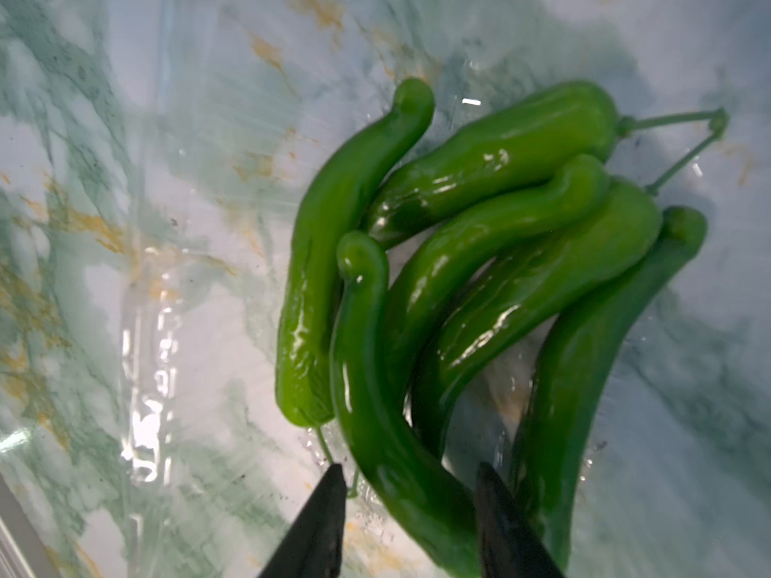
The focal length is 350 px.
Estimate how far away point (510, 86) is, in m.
0.101
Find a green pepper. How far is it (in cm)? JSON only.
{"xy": [424, 496], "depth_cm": 8.8}
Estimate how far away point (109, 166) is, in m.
0.142
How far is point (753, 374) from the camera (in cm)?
9.5
